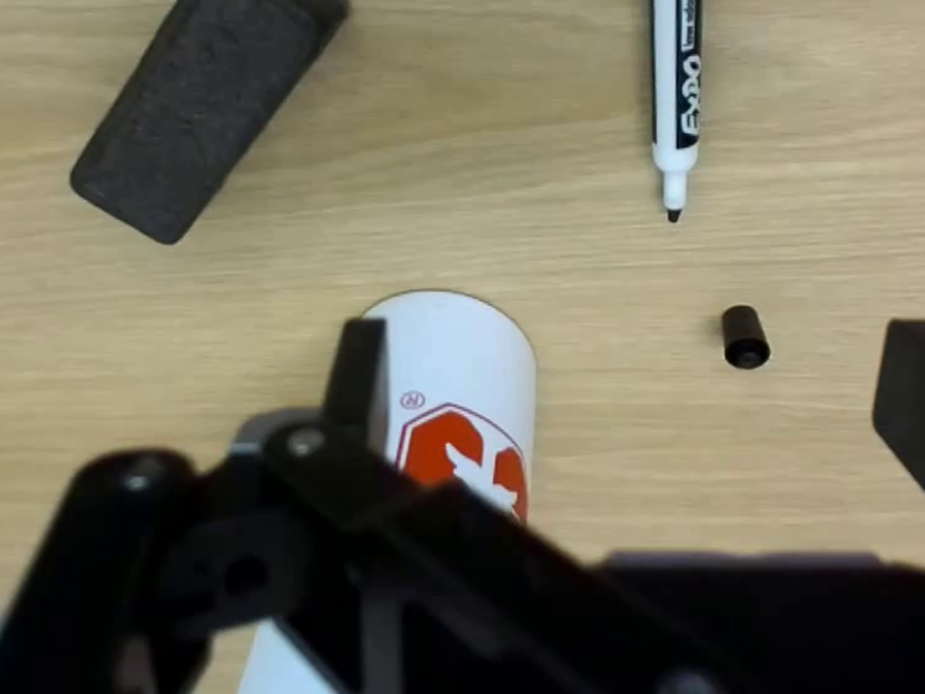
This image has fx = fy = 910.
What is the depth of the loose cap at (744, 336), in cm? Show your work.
Physical size: about 2.7 cm
Opposite edges: (741, 306), (749, 369)
Apparent size = sqrt((749 - 741)^2 + (369 - 306)^2) = 64 px
Depth = focal length * physical size / apparent size = 910 * 2.7 / 64 = 38.4 cm
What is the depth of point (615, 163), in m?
0.358
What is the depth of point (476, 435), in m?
0.340
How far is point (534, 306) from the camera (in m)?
0.402
